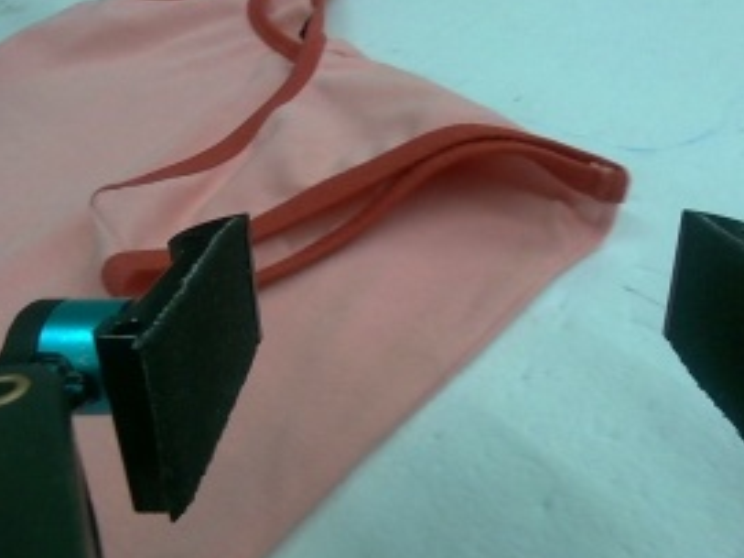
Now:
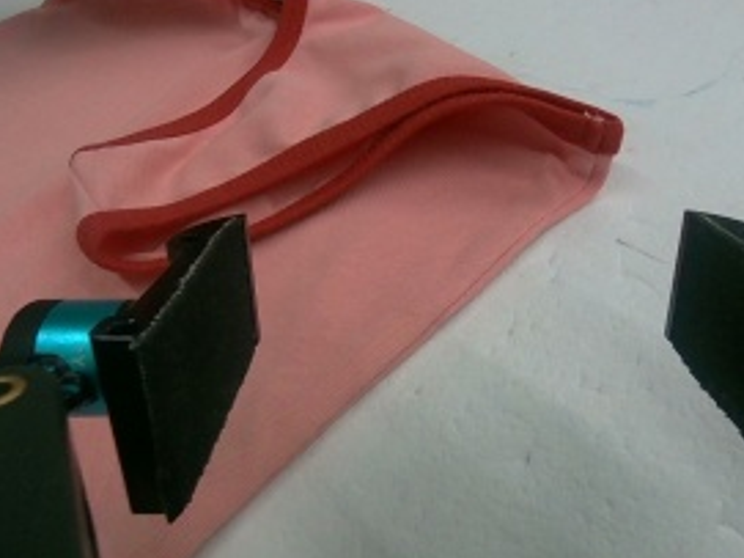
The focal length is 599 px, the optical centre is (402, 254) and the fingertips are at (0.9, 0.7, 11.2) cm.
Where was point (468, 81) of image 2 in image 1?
[480, 129]
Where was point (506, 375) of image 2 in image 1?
[523, 420]
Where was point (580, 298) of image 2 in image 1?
[592, 344]
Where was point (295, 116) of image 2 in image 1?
[309, 158]
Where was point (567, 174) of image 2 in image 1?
[575, 221]
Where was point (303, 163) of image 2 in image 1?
[319, 205]
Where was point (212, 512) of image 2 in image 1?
[242, 555]
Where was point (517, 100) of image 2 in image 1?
[527, 149]
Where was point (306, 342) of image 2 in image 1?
[328, 385]
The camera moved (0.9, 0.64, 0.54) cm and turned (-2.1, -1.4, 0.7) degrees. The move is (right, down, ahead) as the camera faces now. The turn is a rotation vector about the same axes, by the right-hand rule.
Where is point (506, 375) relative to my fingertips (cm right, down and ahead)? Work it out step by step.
Same point in image 1: (523, 420)
Lens distortion: small
With the camera's turn undone = (523, 420) rotated by (2.1, 1.4, -0.7) degrees = (539, 396)
Parallax in x = 539 − 506 = 33 px
Pixels from centre = 539 − 402 = 137 px
Depth = (focal length × move right − pixels from centre × move ahead) ÷ parallax = (599 × 0.9 − 137 × 0.54) ÷ 33 = (539.1 − 73.98) ÷ 33 = 465.12 ÷ 33 = 14.1 cm
Right of the camera = (x − centre x) × depth ÷ focal length = (506 − 402) × 14.1 ÷ 599 = 2.4 cm
Down from the camera = (y − centre y) × depth ÷ focal length = (375 − 254) × 14.1 ÷ 599 = 2.8 cm
From the fingertips = (right, down, depth) − fingertips = (2.4, 2.8, 14.1) − (0.9, 0.7, 11.2) = (1.5, 2.1, 2.9) cm
If I closed now, would that point be between the fingertips? no
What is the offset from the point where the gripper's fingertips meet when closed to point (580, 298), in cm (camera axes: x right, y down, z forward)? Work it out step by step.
Same point in image 1: (592, 344)
Lens distortion: small
With the camera's turn undone = (592, 344) rotated by (2.1, 1.4, -0.7) degrees = (608, 320)
Parallax in x = 608 − 580 = 28 px
Pixels from centre = 608 − 402 = 206 px
Depth = (focal length × move right − pixels from centre × move ahead) ÷ parallax = (599 × 0.9 − 206 × 0.54) ÷ 28 = (539.1 − 111.24) ÷ 28 = 427.86 ÷ 28 = 15.3 cm
Right of the camera = (x − centre x) × depth ÷ focal length = (580 − 402) × 15.3 ÷ 599 = 4.5 cm
Down from the camera = (y − centre y) × depth ÷ focal length = (298 − 254) × 15.3 ÷ 599 = 1.1 cm
From the fingertips = (right, down, depth) − fingertips = (4.5, 1.1, 15.3) − (0.9, 0.7, 11.2) = (3.6, 0.4, 4.1) cm
If I closed now, would that point be between the fingertips? no
